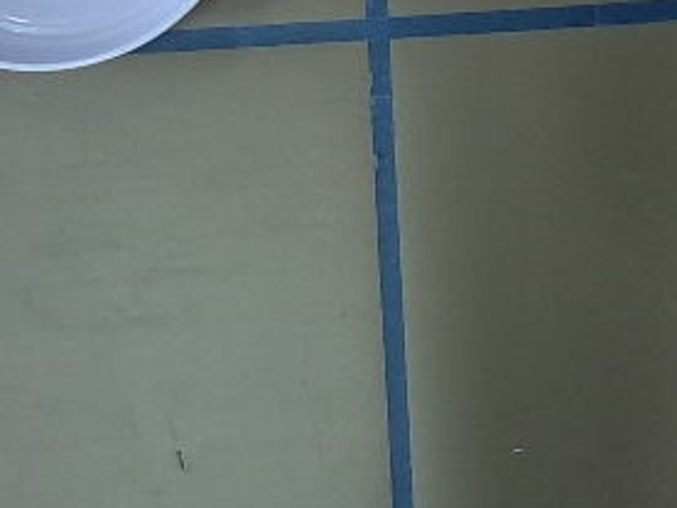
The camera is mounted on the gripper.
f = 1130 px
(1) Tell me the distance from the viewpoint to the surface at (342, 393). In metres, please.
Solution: Maybe 0.534 metres.
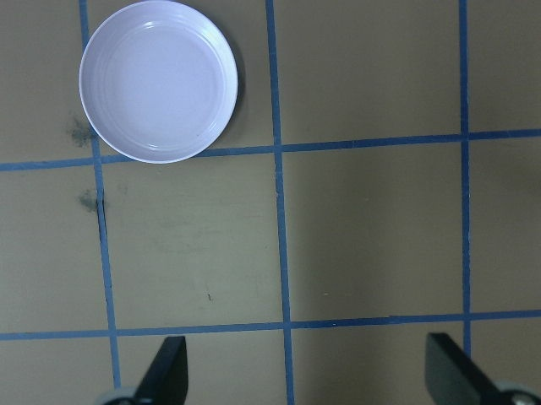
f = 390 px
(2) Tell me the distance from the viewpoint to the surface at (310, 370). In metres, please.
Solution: Maybe 0.537 metres.
